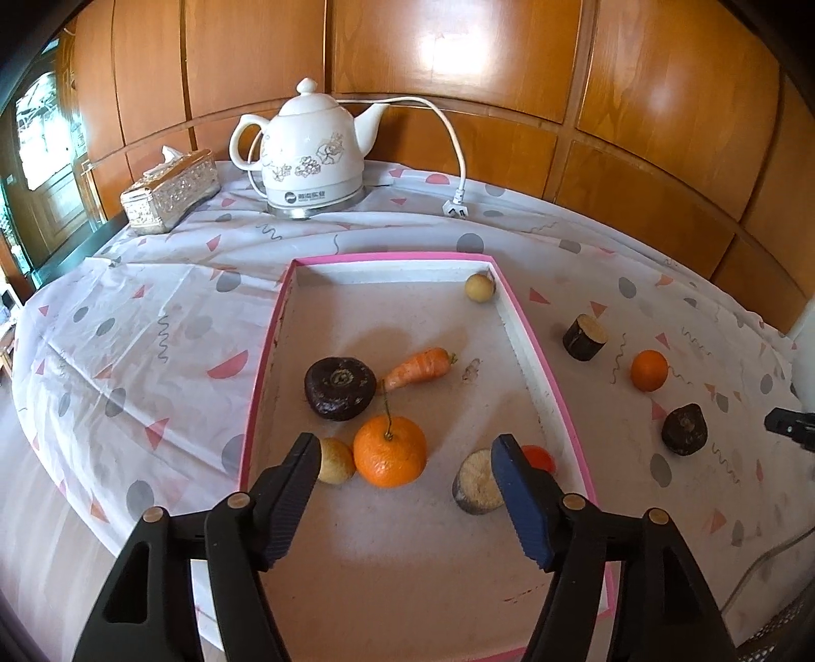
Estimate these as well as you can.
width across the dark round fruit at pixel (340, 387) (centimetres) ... 4.5
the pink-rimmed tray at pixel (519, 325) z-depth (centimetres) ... 23.4
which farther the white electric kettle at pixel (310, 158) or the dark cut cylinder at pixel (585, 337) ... white electric kettle
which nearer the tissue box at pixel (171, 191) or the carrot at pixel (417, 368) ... carrot
